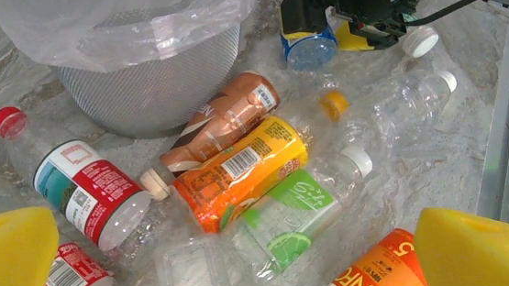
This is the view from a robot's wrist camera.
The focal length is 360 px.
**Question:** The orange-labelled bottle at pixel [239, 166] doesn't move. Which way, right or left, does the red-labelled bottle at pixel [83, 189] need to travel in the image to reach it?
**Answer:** Right

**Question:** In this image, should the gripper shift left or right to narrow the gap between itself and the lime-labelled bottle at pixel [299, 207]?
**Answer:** Right

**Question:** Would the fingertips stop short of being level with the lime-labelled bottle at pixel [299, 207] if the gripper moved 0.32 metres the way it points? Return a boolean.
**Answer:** False

